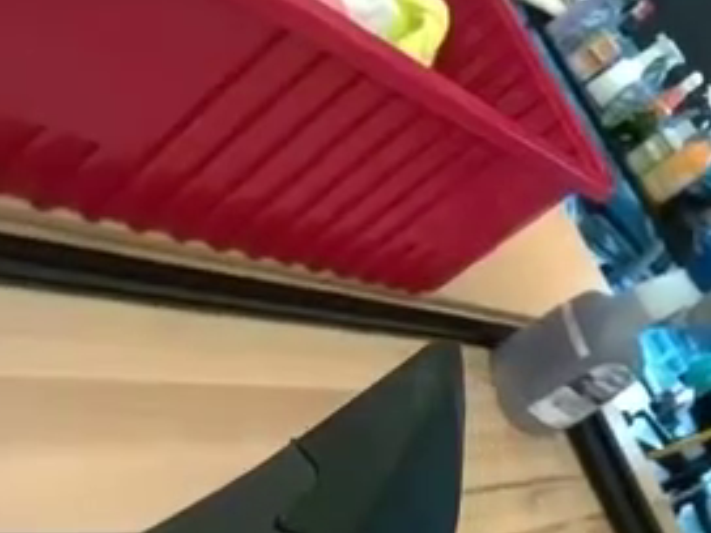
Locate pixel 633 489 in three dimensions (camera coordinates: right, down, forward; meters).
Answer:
(0.288, 0.232, 0.847)

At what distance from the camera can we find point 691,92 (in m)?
2.053

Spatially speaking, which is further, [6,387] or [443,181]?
[443,181]

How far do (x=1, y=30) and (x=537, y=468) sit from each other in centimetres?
57.1

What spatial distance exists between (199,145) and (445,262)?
0.291 m

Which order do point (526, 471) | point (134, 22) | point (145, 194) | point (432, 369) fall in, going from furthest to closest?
point (526, 471) → point (145, 194) → point (134, 22) → point (432, 369)

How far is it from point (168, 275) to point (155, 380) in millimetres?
76

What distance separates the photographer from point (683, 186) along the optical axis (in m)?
1.982

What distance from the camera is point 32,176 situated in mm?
487

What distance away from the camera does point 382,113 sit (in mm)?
519

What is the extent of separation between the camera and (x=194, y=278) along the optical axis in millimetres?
574

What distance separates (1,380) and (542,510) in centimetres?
46.8

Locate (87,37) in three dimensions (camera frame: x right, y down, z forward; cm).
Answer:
(-12.0, -10.5, 41.0)

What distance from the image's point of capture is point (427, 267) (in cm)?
72.6

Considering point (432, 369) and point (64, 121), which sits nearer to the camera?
point (432, 369)

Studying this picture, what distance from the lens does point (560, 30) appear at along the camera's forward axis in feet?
7.508

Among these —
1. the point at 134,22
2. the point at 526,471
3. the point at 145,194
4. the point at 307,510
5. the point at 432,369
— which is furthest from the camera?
the point at 526,471

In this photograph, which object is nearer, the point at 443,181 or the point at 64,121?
the point at 64,121

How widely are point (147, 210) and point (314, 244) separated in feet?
0.448

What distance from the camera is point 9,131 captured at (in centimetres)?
45.2

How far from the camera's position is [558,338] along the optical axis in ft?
2.529

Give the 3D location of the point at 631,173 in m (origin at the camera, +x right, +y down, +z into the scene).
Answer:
(0.708, -0.238, 2.086)

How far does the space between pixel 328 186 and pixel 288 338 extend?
119 millimetres
